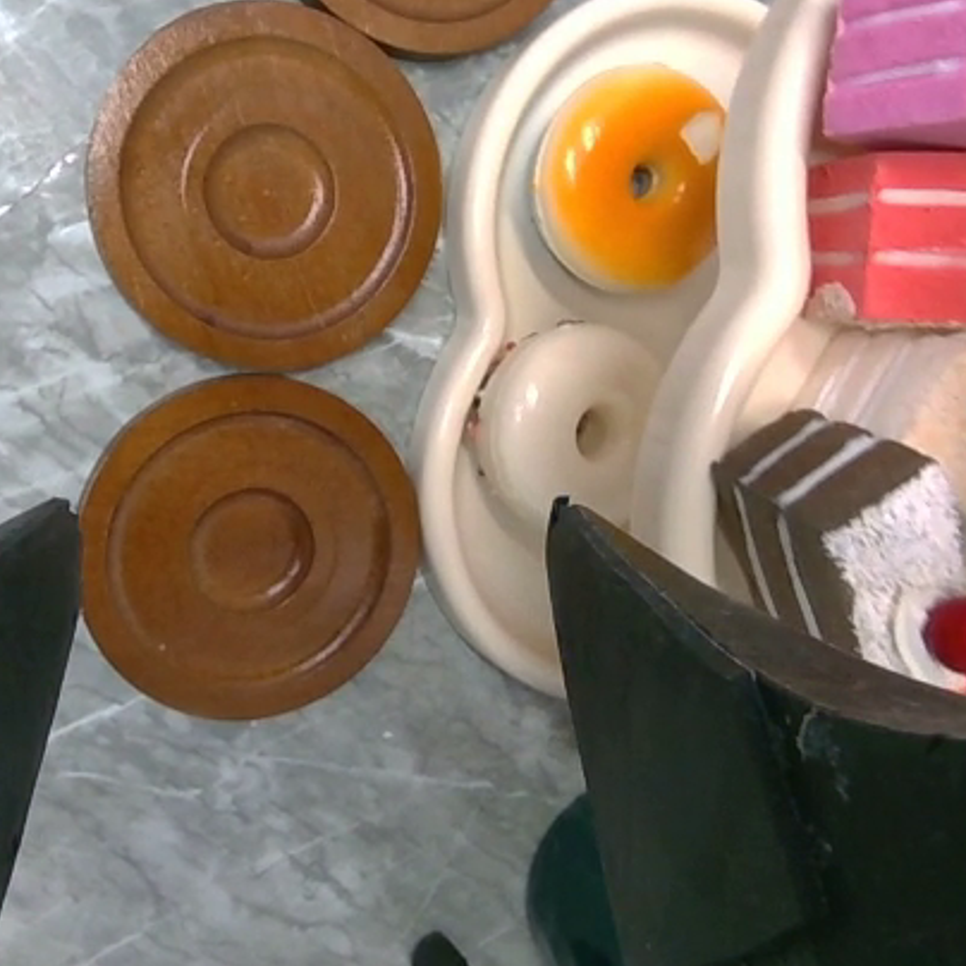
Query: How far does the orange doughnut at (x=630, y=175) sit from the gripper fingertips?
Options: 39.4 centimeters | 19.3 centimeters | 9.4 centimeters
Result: 19.3 centimeters
